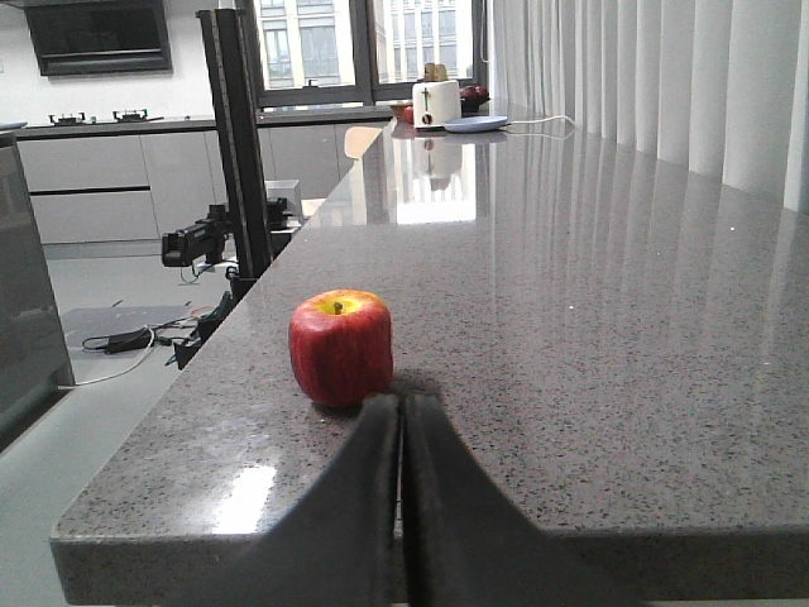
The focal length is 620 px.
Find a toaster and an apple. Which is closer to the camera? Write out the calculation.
Toaster: pixel (434, 105), depth: about 224.0 cm
Apple: pixel (341, 348), depth: about 37.0 cm
Depths: 37.0 < 224.0
Closer to the camera: apple
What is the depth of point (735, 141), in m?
0.962
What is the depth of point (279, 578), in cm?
6.4
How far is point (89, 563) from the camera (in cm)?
30.3
